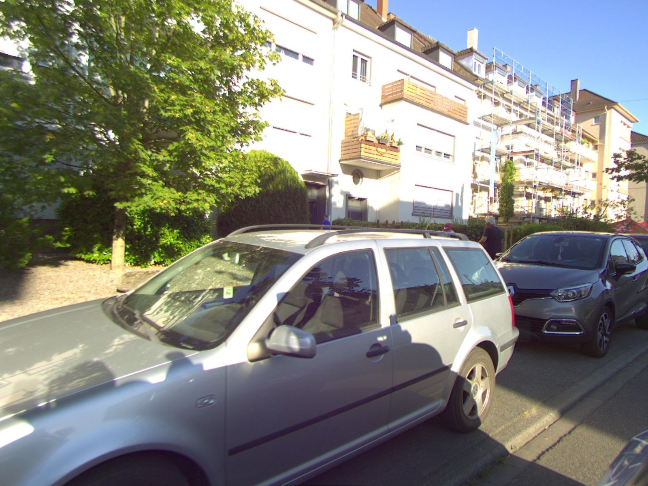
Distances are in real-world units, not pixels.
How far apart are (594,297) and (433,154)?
16112 mm

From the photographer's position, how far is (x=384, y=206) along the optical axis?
20.0m

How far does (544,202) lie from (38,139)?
3091cm

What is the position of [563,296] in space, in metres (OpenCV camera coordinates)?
(2.99, 0.64, 5.03)

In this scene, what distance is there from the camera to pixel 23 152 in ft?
23.3

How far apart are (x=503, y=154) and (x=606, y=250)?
24.6 m

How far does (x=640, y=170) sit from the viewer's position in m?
13.0

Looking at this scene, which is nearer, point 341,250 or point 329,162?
point 341,250

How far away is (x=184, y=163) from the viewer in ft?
23.5

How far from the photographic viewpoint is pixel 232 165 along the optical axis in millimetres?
8521

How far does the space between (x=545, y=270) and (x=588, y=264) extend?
0.79m

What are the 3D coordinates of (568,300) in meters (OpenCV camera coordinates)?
(2.94, 0.67, 4.87)

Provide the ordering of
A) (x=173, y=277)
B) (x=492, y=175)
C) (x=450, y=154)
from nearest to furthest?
(x=173, y=277)
(x=450, y=154)
(x=492, y=175)

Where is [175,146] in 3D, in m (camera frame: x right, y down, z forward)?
(-2.68, -1.67, 7.21)

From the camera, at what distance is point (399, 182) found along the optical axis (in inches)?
755

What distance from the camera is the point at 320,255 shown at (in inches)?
89.6

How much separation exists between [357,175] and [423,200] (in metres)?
3.59

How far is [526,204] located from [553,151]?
7153 mm

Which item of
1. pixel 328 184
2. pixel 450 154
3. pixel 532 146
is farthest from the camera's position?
pixel 532 146

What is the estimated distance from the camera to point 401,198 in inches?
756

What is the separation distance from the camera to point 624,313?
5611mm

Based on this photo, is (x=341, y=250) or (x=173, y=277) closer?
(x=341, y=250)

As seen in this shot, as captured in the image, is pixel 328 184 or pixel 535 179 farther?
pixel 535 179
